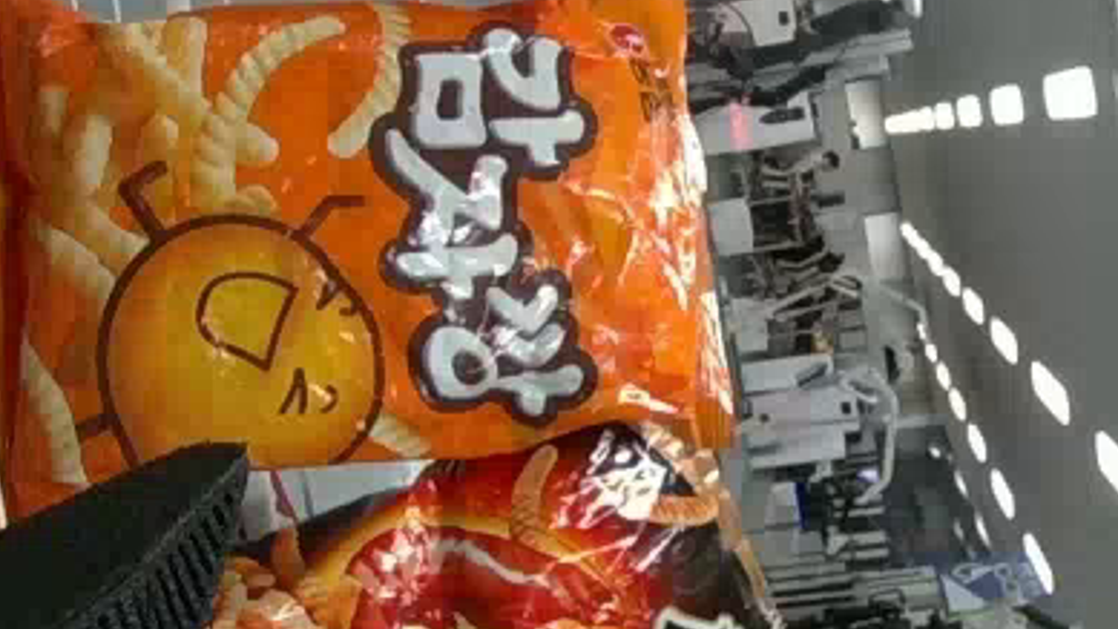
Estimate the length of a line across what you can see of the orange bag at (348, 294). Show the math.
True size ≈ 13.8 cm
Endpoints: (320, 6), (364, 458)
Size in pixels = √((364 - 320)² + (458 - 6)²) = 454 px
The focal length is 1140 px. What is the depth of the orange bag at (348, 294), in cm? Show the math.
Distance = focal length × true size / size in pixels = 1140 × 13.8 / 454 = 34.7 cm
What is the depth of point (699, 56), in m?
4.44
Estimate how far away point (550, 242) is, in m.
0.36
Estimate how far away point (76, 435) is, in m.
0.31
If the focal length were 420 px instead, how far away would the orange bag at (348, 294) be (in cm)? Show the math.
Distance = focal length × true size / size in pixels = 420 × 13.8 / 454 = 12.8 cm
